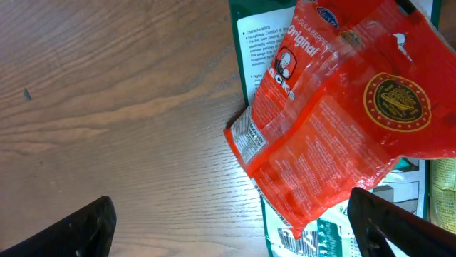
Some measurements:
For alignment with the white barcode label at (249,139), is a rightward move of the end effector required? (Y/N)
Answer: Y
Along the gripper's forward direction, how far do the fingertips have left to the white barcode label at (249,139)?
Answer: 7.5 centimetres.
